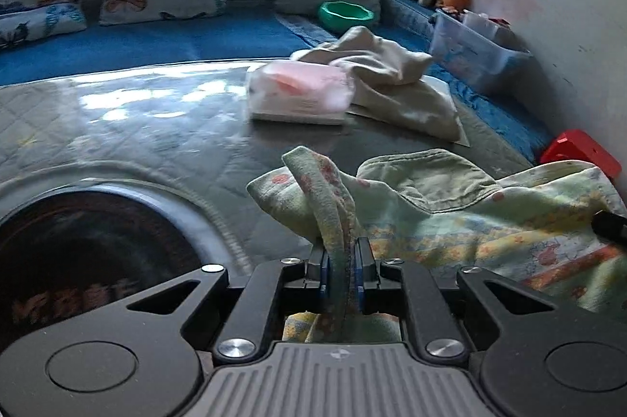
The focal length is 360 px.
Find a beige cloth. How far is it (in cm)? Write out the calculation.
Pixel: (386, 71)
Edge pixels: (314, 48), (455, 108)
Apparent size = √((455 - 314)² + (108 - 48)²) = 153 px
Actual size ≈ 23.4 cm
Depth = focal length · actual size / apparent size = 360 · 23.4 / 153 = 55.1 cm
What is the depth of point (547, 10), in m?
1.377
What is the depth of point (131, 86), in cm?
40.5
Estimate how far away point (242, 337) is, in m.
0.064
